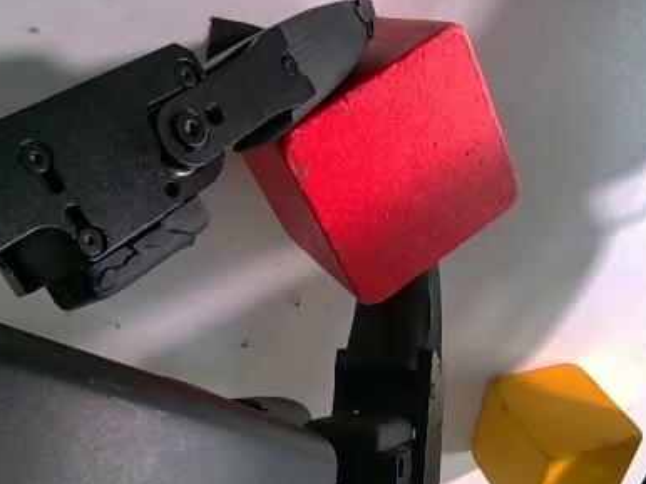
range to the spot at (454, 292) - 25.9cm
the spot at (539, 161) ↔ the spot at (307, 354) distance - 11.0cm
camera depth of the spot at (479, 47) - 21.0cm
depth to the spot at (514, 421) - 27.5cm
